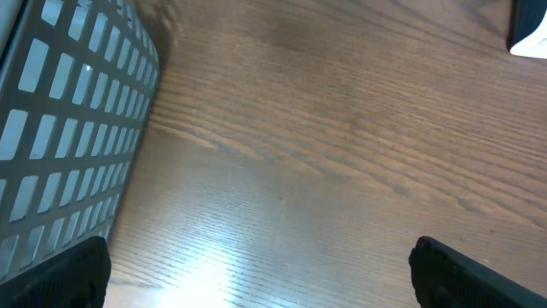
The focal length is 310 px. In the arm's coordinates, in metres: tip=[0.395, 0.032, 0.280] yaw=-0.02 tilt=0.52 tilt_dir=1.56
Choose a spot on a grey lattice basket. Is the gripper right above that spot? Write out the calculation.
Grey lattice basket: pixel (67, 90)
Going straight down, the gripper lands at: (255, 187)
Error right in the image ≈ -0.116 m
Error up in the image ≈ 0.071 m
Image right, in the arm's axes = (cos(yaw), sin(yaw)) = (cos(-0.02), sin(-0.02)) = (1.000, -0.020)
Image up, in the arm's axes = (-sin(yaw), cos(yaw)) = (0.020, 1.000)
Move = error right · image right + error up · image up = -0.116 · (1.000, -0.020) + 0.071 · (0.020, 1.000) = (-0.115, 0.073) m
Target = tip + move = (0.395, 0.032) + (-0.115, 0.073) = (0.280, 0.105) m
Length of the move = √((-0.115)² + 0.073²) = 0.136 m
Lined up (within 0.02 m)? 0.136 ≥ 0.02, so no
